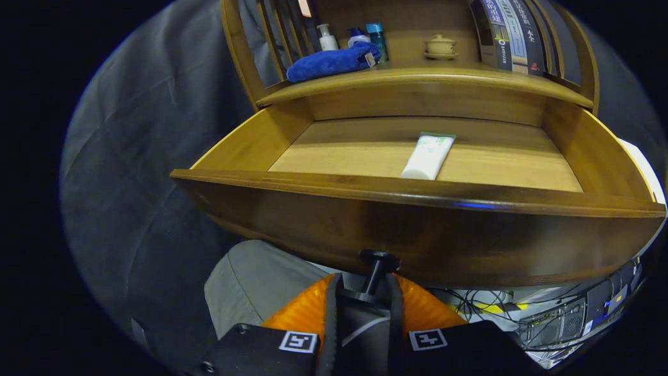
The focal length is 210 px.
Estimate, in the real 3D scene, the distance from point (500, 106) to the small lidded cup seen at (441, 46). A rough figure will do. 219mm
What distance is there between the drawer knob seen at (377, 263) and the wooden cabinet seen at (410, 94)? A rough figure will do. 330mm
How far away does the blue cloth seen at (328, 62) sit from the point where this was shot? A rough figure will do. 324mm
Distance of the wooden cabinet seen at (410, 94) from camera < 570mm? yes
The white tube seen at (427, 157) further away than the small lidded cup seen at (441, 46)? no
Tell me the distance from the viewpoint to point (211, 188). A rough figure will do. 156mm
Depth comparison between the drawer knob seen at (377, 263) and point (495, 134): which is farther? point (495, 134)
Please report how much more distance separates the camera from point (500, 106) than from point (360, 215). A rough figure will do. 150mm
